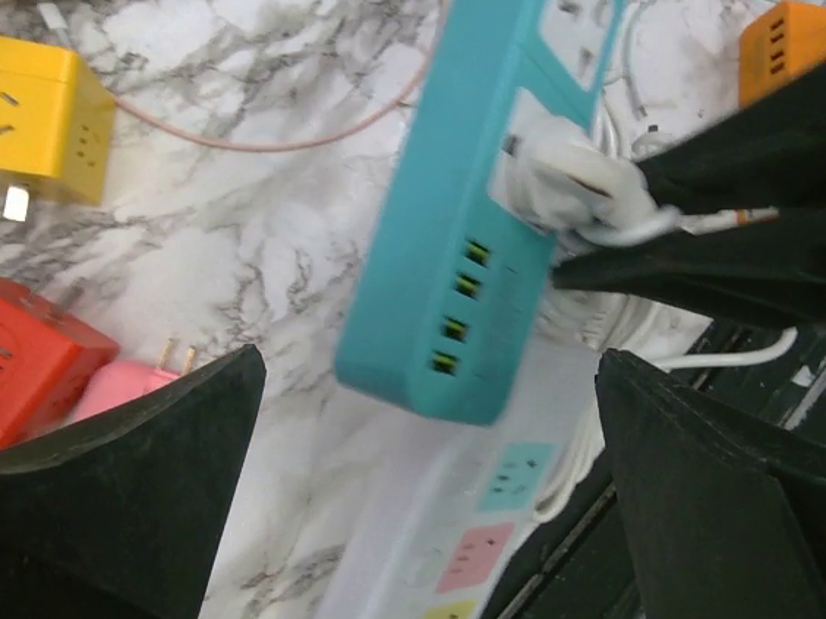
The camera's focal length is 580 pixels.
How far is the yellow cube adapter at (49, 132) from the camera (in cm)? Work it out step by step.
Physical size ≈ 7.0 cm
Edges: (49, 46), (49, 198)
Apparent size = 198 - 46 = 152 px
Distance from the camera = focal length × physical size / apparent size = 580 × 7.0 / 152 = 26.7 cm
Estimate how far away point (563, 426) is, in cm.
24.9
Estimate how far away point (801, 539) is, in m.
0.062
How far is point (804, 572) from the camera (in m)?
0.062
